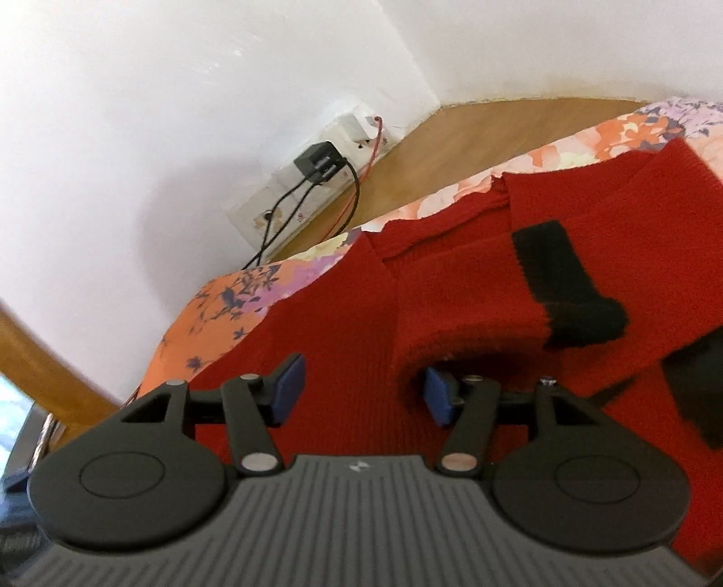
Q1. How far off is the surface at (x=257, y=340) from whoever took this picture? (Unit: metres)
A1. Approximately 0.321 metres.

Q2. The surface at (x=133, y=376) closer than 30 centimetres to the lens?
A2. nope

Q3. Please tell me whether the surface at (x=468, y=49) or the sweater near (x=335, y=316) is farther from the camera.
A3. The surface at (x=468, y=49), by depth.

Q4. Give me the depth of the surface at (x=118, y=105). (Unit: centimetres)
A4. 30.6 centimetres from the camera.

